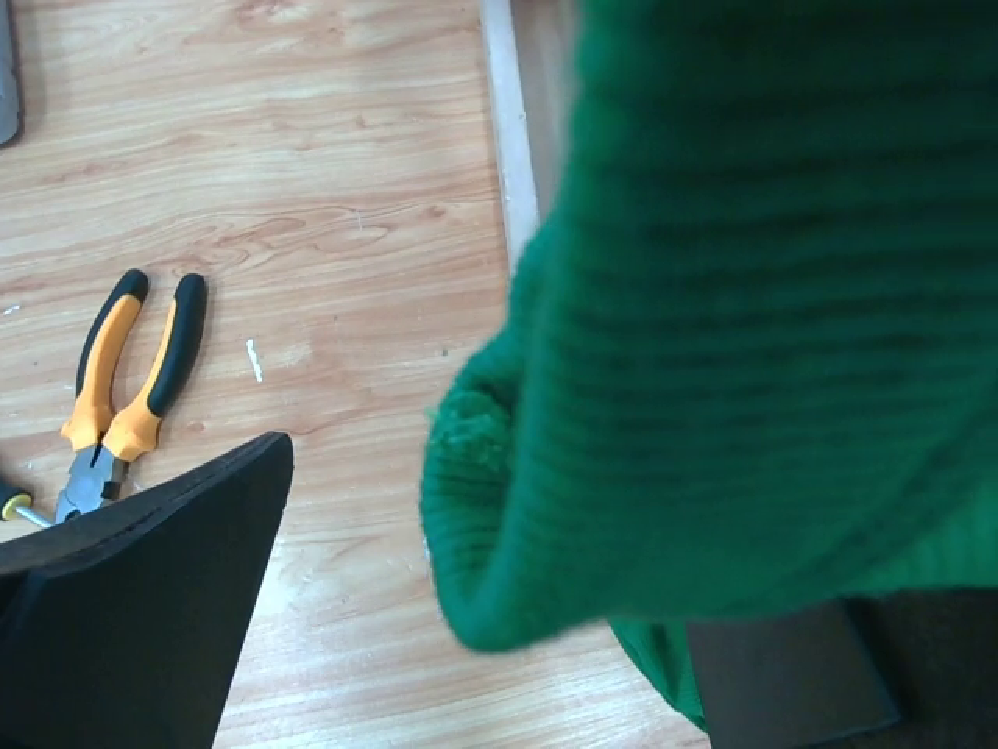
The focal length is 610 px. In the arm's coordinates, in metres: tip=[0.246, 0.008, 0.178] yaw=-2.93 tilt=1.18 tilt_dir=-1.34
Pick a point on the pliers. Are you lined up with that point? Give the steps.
Pliers: at (109, 443)
Going straight down, the gripper lands at: (494, 510)
Offset right in the picture ≈ -0.199 m
Offset up in the picture ≈ 0.030 m
Picture right, in the arm's axes = (cos(yaw), sin(yaw)) = (cos(-2.93), sin(-2.93)) = (-0.978, -0.210)
Picture up, in the arm's axes = (-sin(yaw), cos(yaw)) = (0.210, -0.978)
Move = offset right × picture right + offset up × picture up = -0.199 × (-0.978, -0.210) + 0.030 × (0.210, -0.978) = (0.201, 0.012) m
New position = tip + move = (0.246, 0.008) + (0.201, 0.012) = (0.447, 0.020) m
Length of the move = √(0.201² + 0.012²) = 0.201 m
Lined up (within 0.02 m)? 0.201 ≥ 0.02, so no
